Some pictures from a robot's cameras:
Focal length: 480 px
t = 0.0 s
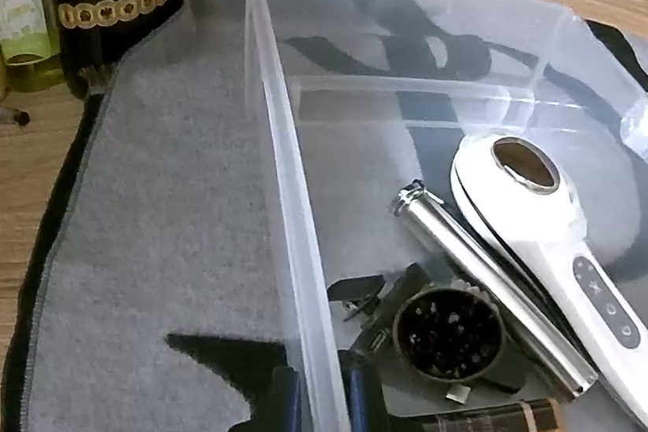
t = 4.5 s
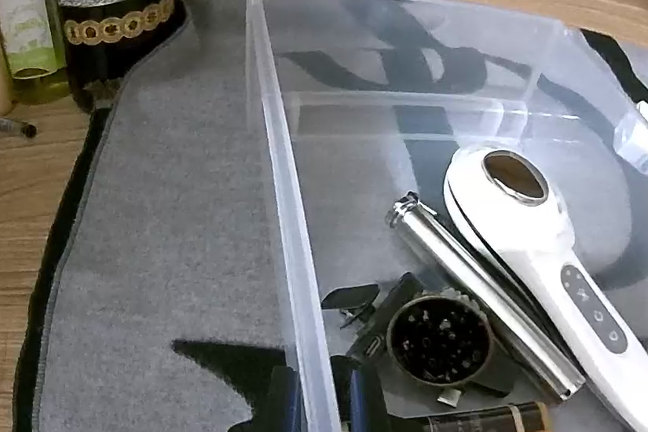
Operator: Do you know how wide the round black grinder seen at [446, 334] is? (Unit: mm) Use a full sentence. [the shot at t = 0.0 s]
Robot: In reality, the round black grinder seen at [446, 334] is 36 mm wide.
